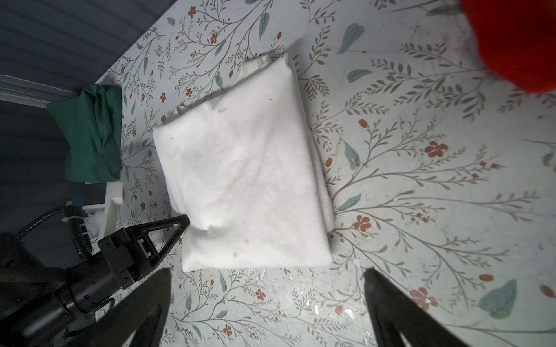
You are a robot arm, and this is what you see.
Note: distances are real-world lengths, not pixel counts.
Could you work out the distance between the point at (289, 302) and the point at (323, 166)? Answer in a sentence.
distance from the point at (289, 302) to the point at (323, 166) is roughly 16.3 cm

Find the depth of the point at (323, 166). Answer in a sentence.
The depth of the point at (323, 166) is 22.4 cm.

Which of the two, the point at (436, 317) or the point at (86, 141), is further from the camera? Answer in a sentence.
As for the point at (436, 317) and the point at (86, 141), the farther away is the point at (86, 141).

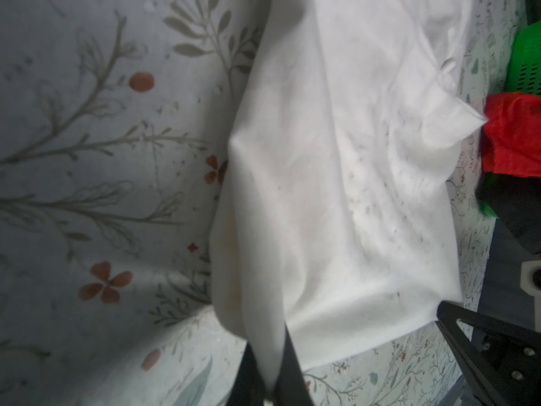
Could you work out the distance between the point at (99, 220) and the point at (105, 131)? Answer in a sentence.
distance from the point at (99, 220) to the point at (105, 131) is roughly 2.7 cm

Find the depth of the point at (326, 46). Answer in a sentence.
The depth of the point at (326, 46) is 9.6 cm.

Which of the two, the point at (480, 360) or the point at (105, 131), is further from the camera? Answer in a sentence.
As for the point at (480, 360) and the point at (105, 131), the farther away is the point at (480, 360).

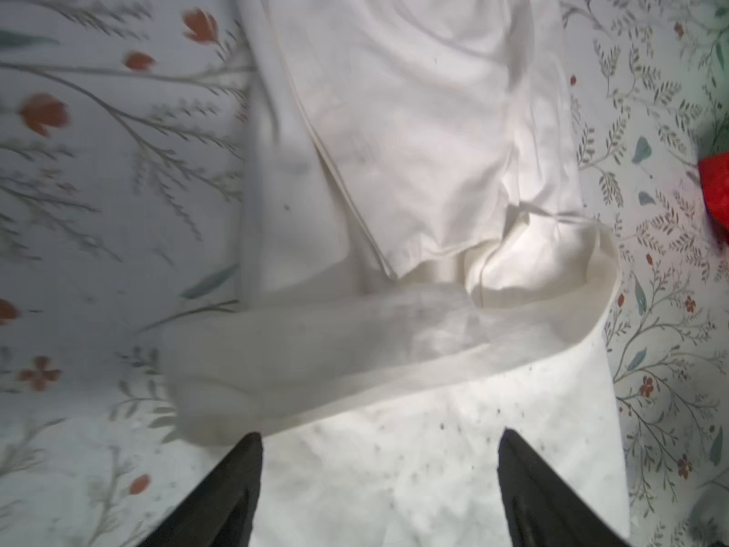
Could you work out the distance between the point at (625, 362) and the point at (75, 84)? Answer in a sentence.
distance from the point at (625, 362) to the point at (75, 84) is roughly 36.2 cm

Find the depth of the point at (183, 176). Answer in a sentence.
The depth of the point at (183, 176) is 14.5 cm.

Which of the two, the point at (97, 323) or the point at (449, 426), is further from the camera? Answer in a sentence.
As for the point at (97, 323) and the point at (449, 426), the farther away is the point at (449, 426).

